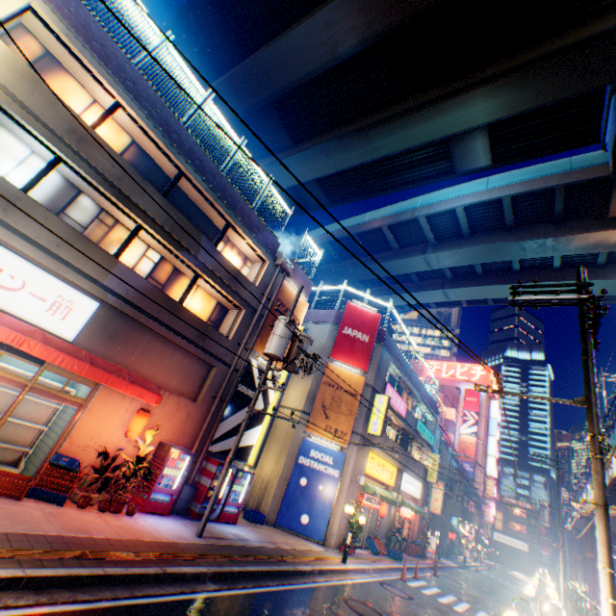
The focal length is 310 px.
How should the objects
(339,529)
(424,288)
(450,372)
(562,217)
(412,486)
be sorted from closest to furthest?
(339,529)
(562,217)
(412,486)
(424,288)
(450,372)

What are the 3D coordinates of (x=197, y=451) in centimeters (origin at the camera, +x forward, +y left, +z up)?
(1262, 451, -589)

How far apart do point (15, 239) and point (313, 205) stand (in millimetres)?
26057

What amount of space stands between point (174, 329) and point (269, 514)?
10.9 meters

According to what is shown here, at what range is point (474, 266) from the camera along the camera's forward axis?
29.2 meters

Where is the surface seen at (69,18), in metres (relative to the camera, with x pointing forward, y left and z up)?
(9.31, 7.20, 8.75)

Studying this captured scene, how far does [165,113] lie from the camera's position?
38.3 feet

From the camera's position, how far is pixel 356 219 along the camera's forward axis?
32188 mm

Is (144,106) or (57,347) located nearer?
(57,347)

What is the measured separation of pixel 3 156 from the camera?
8867 millimetres

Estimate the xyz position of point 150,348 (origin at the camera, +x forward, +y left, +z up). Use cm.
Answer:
(1141, 583, -151)

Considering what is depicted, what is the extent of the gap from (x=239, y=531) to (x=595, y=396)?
41.4 ft

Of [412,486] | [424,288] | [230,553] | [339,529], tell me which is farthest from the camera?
[424,288]

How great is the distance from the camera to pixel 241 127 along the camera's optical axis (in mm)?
26484

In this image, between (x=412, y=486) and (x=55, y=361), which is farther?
(x=412, y=486)

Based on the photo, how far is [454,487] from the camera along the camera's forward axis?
30828mm

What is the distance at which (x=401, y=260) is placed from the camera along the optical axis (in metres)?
30.0

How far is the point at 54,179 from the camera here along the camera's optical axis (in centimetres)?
979

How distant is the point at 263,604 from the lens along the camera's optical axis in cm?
755

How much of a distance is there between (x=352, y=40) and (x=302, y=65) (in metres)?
3.48

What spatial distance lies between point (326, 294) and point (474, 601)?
3260cm

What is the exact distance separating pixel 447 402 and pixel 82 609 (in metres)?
67.6
